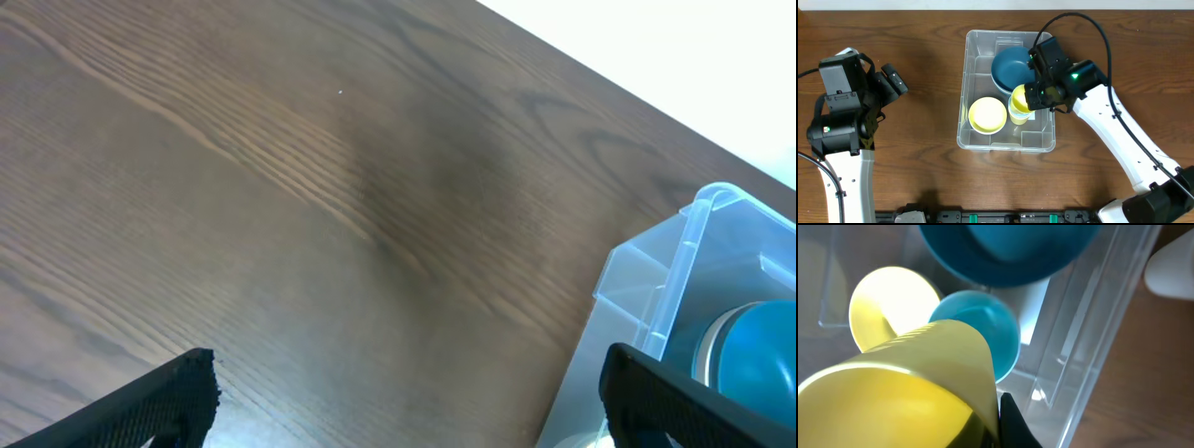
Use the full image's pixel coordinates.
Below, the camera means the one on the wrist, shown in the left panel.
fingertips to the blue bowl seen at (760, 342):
39.1 cm
